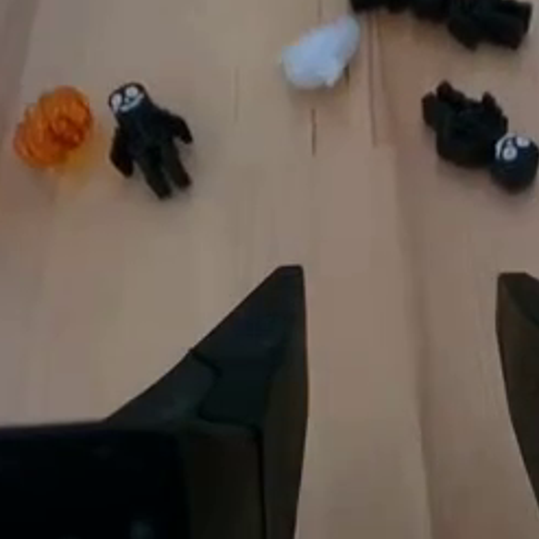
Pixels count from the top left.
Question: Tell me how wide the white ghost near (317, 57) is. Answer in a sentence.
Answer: I'd estimate 1.6 centimetres.

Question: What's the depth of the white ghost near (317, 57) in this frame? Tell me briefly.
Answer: Maybe 19.2 centimetres.

